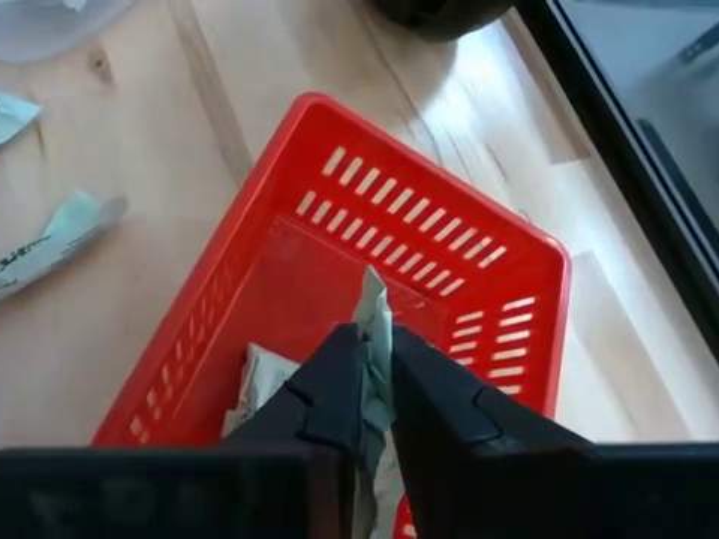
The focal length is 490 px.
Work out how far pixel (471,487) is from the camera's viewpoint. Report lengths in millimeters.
63 mm
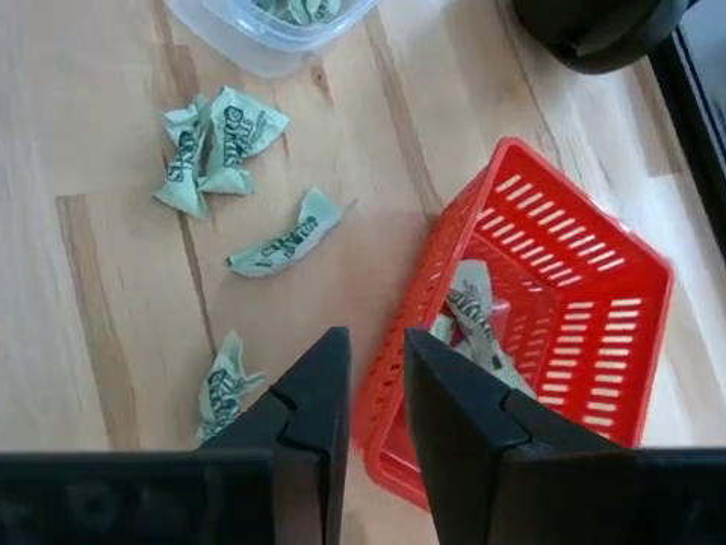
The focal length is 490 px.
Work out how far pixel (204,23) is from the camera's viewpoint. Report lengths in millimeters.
221 mm
